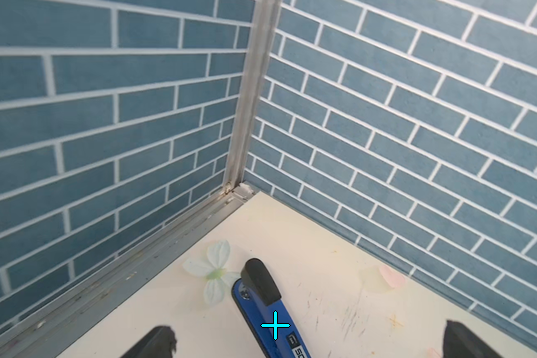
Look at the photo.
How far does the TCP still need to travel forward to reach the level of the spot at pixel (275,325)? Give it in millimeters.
156 millimeters.
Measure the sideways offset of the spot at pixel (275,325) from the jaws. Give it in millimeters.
Left 37 millimeters.
